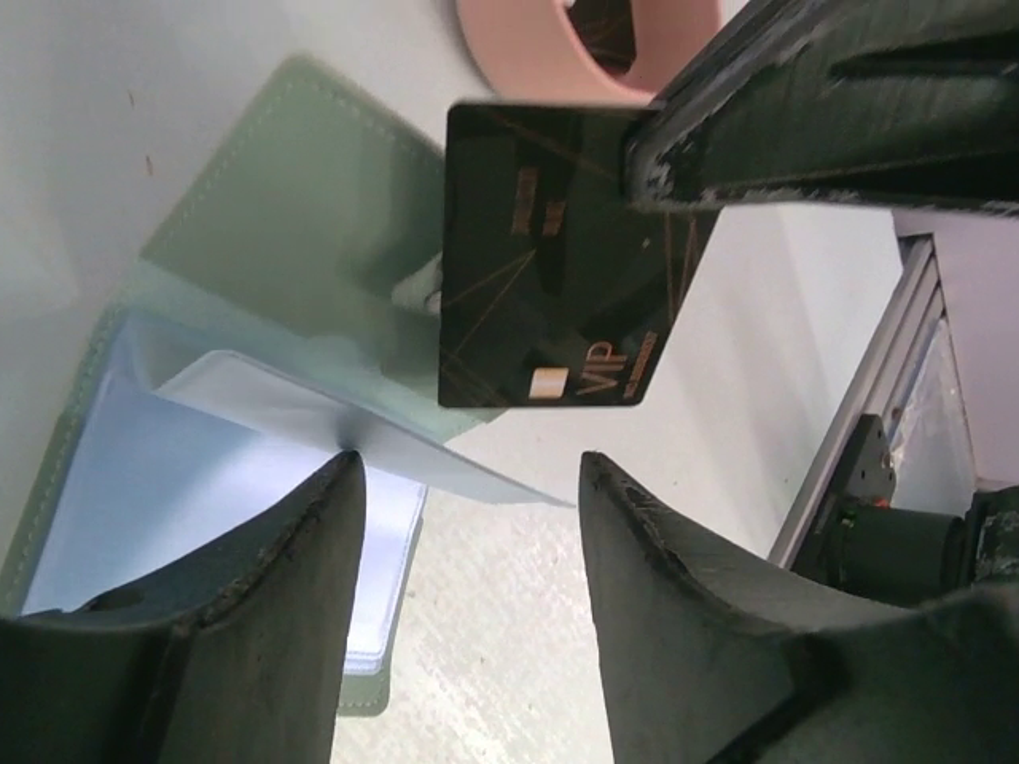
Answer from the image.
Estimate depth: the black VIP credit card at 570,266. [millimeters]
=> around 140 millimeters
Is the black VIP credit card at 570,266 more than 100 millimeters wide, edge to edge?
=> nope
